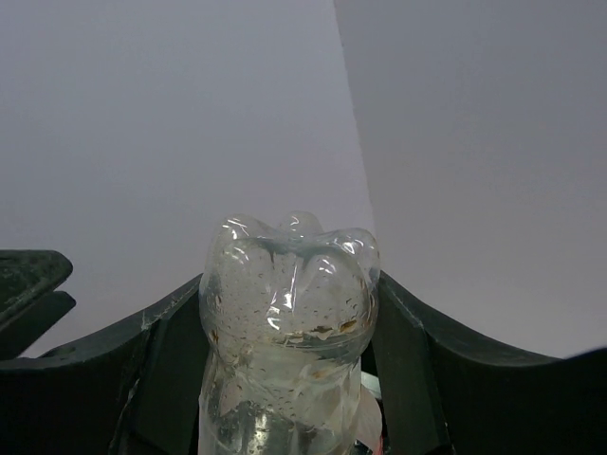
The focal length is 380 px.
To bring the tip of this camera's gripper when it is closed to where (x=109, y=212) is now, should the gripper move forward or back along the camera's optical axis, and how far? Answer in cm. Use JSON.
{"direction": "forward", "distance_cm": 26.5}

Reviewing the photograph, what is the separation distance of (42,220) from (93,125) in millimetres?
110

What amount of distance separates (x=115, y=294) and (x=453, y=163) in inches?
18.18

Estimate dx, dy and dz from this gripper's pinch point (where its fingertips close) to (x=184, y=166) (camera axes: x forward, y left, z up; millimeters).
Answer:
(302, 141, 96)

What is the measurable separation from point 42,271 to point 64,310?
0.306 feet

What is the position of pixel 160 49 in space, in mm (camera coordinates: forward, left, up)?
(403, 157, 196)

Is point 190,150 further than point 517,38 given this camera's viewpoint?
Yes

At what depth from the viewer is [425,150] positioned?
536mm

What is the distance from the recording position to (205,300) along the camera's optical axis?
12.8cm

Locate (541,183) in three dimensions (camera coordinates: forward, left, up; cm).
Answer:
(42.6, -27.1, 5.4)

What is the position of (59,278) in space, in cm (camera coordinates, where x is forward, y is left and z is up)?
(15.8, 10.5, -2.0)

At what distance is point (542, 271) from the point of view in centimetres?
47.1

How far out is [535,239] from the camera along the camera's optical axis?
0.460 metres

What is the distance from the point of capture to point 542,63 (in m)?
0.372

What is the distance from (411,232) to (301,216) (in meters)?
0.206

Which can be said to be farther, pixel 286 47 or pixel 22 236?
pixel 286 47

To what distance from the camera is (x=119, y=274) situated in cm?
43.5

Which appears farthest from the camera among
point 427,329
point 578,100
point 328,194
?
point 328,194

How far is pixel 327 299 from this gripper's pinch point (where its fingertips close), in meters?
0.035

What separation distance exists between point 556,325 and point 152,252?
525mm

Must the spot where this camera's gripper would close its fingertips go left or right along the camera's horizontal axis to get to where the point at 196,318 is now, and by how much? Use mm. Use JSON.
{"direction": "left", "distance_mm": 30}

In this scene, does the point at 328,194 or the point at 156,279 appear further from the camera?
the point at 328,194

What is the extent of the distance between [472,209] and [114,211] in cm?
45.5

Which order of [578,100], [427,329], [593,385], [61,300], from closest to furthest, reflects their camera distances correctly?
[593,385] < [427,329] < [61,300] < [578,100]

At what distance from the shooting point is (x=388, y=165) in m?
0.606

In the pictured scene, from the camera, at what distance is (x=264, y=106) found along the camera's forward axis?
0.494m

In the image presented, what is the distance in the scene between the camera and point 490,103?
432mm
